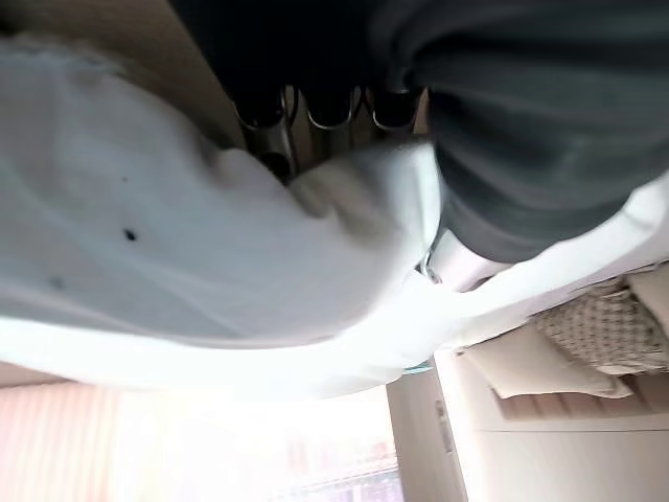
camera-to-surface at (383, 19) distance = 6.4 cm
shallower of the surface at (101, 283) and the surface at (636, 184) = The surface at (636, 184)
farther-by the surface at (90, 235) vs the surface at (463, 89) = 2.8 cm
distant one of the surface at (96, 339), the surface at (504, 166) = The surface at (96, 339)
